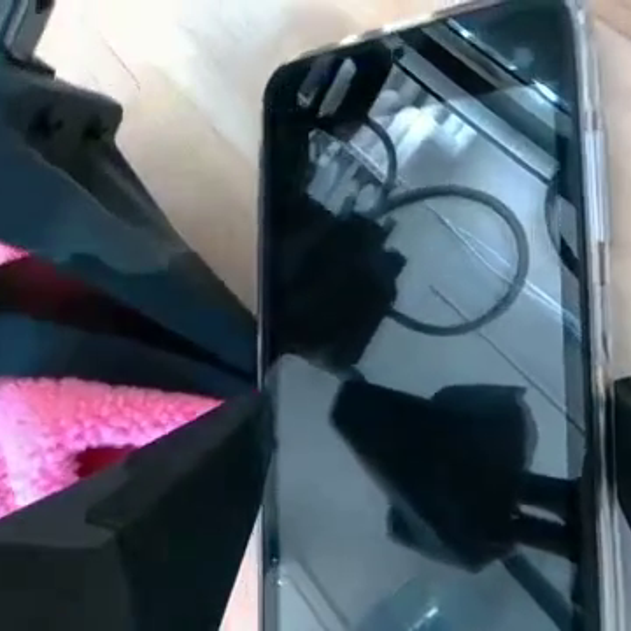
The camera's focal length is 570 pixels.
1. For the phone at <437, 500>, what's the left/right correction for the gripper?
left by 0.2 cm
2. Teleop question: on the wrist feed, do I drive up or down to aim at the phone at <437, 500>?
down
3. At what distance from the camera does the phone at <437, 500> appear?
10.7 cm
